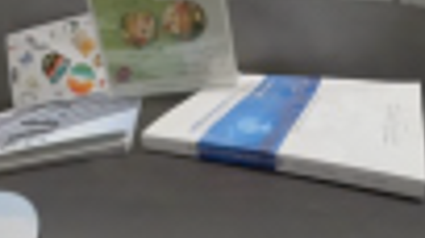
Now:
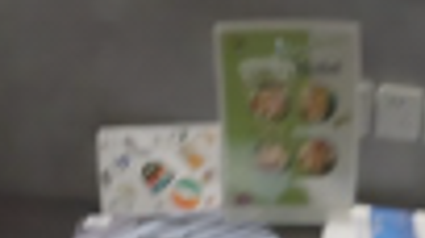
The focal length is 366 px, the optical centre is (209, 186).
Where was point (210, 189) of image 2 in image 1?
[101, 72]
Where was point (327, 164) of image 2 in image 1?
[196, 27]
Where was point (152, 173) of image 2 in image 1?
[50, 64]
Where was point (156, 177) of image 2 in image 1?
[53, 68]
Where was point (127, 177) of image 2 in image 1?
[31, 72]
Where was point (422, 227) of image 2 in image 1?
[323, 91]
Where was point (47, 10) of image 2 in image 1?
out of view
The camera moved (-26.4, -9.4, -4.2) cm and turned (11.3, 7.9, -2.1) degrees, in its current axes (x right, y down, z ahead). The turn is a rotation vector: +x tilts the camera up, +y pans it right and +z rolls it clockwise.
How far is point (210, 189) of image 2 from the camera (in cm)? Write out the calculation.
Same point in image 1: (101, 72)
Lens distortion: too large to triangulate
Depth ~ 63.4 cm
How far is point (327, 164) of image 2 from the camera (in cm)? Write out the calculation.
Same point in image 1: (196, 27)
Lens distortion: too large to triangulate
Depth ~ 54.9 cm
